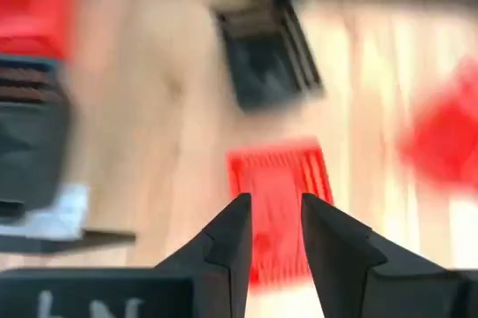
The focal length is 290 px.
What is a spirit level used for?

It is used to check whether a surface is perfectly horizontal or vertical.

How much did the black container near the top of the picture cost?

Can't tell from the photo

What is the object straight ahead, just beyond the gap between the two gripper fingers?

A red plastic basket

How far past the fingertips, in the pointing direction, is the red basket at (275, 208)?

9.0 inches

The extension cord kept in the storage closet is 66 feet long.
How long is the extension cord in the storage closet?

66 feet

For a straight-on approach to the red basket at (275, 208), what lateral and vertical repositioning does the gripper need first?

Right 1.1 inches, down 5.4 inches

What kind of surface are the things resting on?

A light wooden surface

